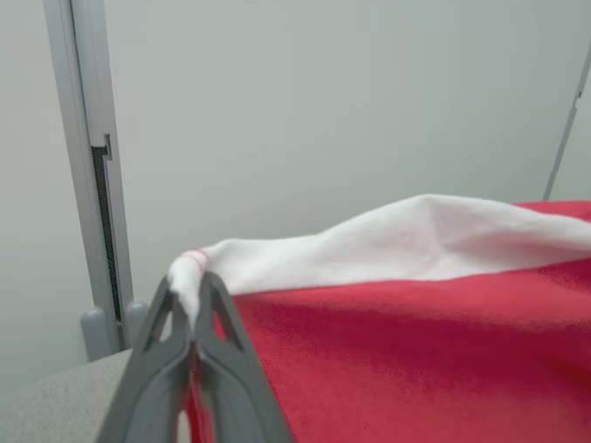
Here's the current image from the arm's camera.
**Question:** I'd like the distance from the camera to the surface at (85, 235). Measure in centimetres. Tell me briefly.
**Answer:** Close to 56.9cm.

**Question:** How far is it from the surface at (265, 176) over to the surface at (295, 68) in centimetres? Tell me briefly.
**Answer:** Looks like 16.8cm.

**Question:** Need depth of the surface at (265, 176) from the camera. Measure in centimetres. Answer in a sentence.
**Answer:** It's 70.9cm away.

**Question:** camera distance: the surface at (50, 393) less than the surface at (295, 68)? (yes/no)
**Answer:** Yes

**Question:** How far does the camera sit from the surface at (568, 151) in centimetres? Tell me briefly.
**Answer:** Around 110.9cm.

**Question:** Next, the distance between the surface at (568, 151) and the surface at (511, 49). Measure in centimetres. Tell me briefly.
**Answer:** Around 30.6cm, point to point.

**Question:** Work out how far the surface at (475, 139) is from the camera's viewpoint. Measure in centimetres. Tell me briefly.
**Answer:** 99.5cm or so.

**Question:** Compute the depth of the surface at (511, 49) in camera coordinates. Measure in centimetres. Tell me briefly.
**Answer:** About 95.6cm.

